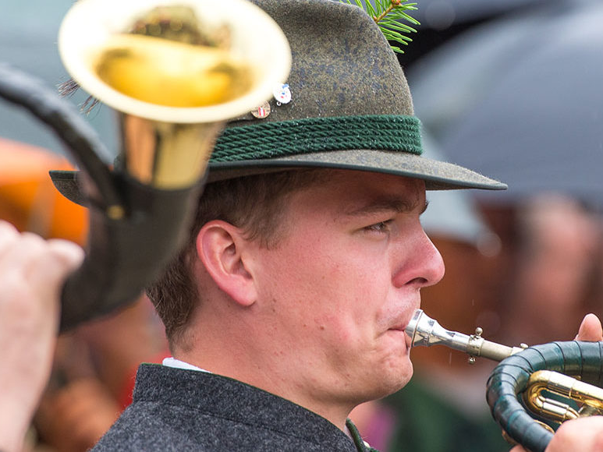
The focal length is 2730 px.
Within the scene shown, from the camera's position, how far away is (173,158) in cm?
318

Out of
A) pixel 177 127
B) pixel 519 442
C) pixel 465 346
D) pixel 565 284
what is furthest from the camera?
pixel 565 284

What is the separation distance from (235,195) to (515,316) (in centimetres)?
830

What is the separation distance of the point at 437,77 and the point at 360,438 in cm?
1211

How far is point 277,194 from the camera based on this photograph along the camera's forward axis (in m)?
5.25

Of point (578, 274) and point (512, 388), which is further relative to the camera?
point (578, 274)

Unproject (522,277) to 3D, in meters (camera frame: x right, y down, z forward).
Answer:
(1.10, 0.26, 13.61)

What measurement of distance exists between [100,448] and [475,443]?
7763 mm

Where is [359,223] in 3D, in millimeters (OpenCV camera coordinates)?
(111, -5, 5234)

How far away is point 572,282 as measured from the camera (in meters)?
13.6

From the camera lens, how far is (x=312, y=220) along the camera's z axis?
5222mm

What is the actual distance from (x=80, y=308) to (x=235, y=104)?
12.4 inches

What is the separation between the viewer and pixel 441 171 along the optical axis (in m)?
5.19

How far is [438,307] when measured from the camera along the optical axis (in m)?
12.5

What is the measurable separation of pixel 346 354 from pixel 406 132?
0.51 meters

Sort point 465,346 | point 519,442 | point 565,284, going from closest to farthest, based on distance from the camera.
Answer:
1. point 519,442
2. point 465,346
3. point 565,284

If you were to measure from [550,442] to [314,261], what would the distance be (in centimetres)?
88

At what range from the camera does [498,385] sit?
4834mm

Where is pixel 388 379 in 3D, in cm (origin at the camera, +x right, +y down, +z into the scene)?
(17, 29, 522)

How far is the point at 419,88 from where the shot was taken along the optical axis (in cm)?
1814

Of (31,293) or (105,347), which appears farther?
(105,347)

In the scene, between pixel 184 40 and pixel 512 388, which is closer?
pixel 184 40

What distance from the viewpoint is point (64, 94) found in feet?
17.9
